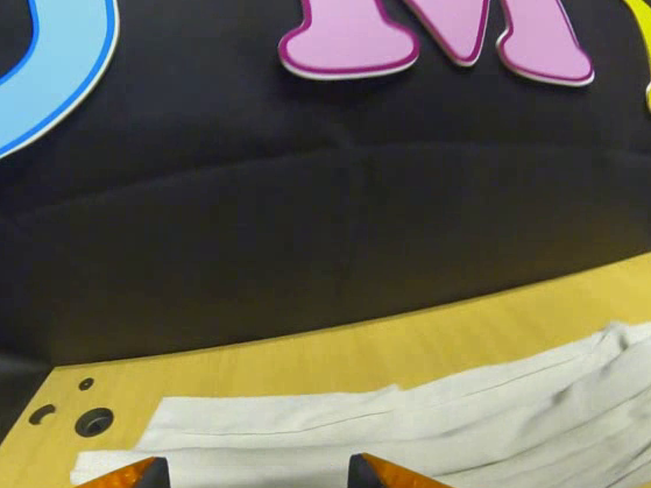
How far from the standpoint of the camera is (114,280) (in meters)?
0.347

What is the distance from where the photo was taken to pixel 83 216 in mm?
297

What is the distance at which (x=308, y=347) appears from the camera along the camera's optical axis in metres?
0.426

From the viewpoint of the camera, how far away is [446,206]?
0.378m

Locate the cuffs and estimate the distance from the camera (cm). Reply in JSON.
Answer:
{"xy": [163, 440], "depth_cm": 28.3}

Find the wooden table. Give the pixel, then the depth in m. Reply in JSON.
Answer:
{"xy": [327, 347], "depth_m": 0.422}

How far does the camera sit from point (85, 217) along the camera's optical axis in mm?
298

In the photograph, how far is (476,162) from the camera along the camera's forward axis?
35.4 centimetres

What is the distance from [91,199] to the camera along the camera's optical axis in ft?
0.950

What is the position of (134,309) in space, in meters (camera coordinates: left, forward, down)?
(0.217, 0.378, 0.081)

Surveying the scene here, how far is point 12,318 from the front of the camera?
33.9 cm

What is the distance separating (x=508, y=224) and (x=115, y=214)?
0.424 metres

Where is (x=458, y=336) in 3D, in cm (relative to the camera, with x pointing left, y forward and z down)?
(-16.3, 41.5, 11.7)

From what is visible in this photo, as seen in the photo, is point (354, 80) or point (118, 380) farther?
point (118, 380)

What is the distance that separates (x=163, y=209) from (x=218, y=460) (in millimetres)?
262

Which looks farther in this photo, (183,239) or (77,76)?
(183,239)

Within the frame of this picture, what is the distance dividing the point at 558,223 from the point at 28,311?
0.689 m

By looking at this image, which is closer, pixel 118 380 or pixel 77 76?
pixel 77 76

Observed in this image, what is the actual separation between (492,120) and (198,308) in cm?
39.1
